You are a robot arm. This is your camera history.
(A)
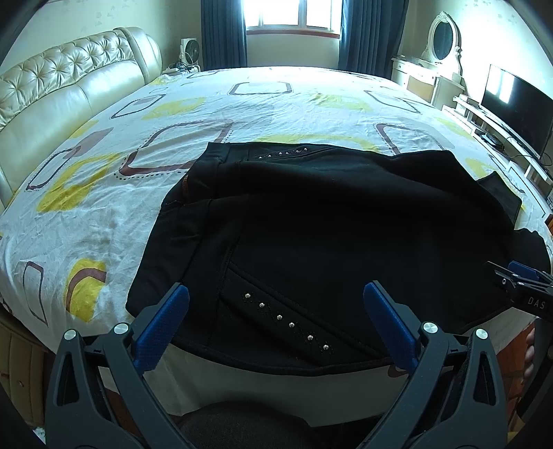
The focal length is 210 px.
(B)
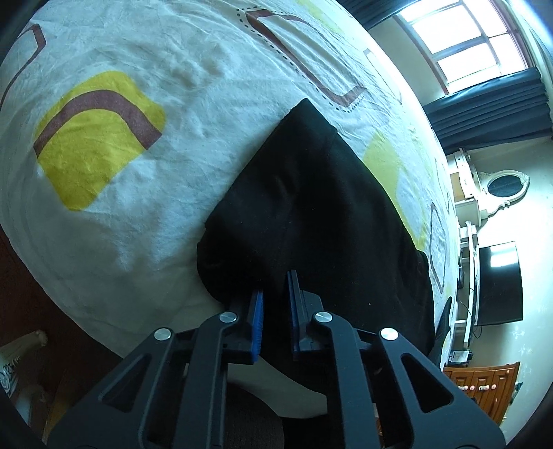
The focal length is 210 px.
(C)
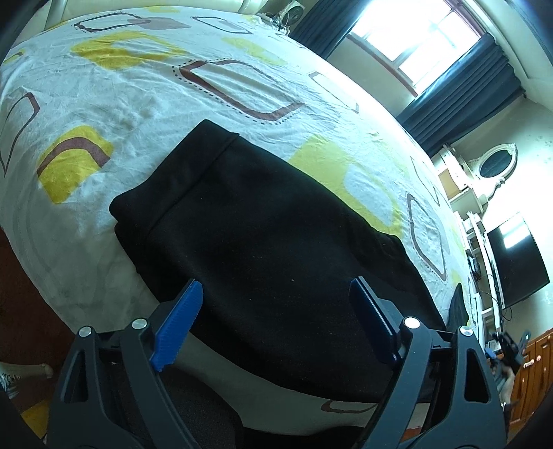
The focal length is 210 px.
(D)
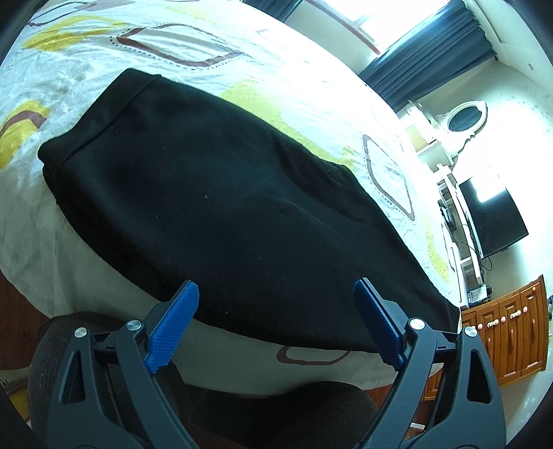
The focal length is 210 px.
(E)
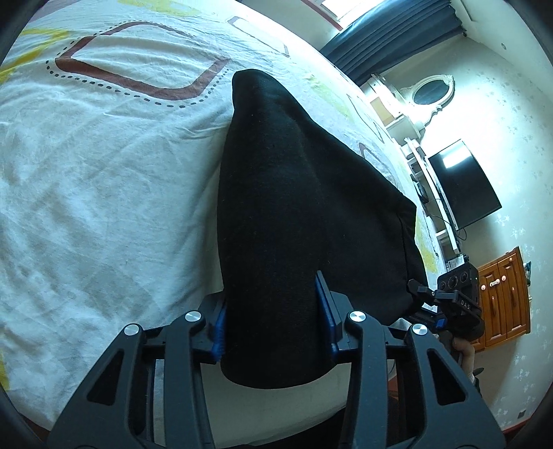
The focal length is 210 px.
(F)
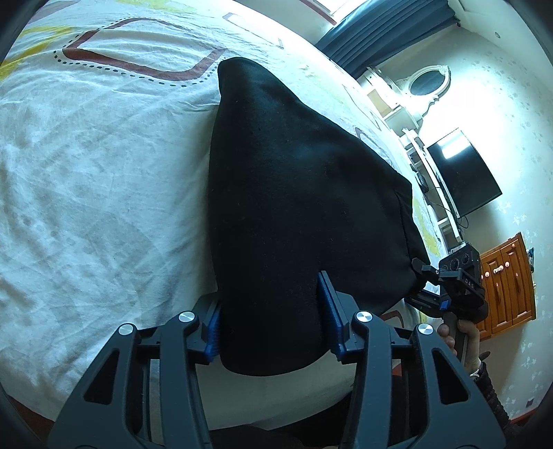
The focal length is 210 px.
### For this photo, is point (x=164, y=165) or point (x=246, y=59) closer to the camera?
Pretty sure it's point (x=164, y=165).

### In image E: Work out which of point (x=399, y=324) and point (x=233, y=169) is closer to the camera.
Point (x=233, y=169) is in front.

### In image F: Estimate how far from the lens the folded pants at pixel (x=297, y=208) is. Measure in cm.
It's about 11.6 cm away.

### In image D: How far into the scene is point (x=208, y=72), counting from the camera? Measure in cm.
24.7 cm, roughly.

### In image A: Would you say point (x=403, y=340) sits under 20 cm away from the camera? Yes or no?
yes

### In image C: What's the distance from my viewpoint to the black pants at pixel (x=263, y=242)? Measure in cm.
Looks like 16.6 cm.

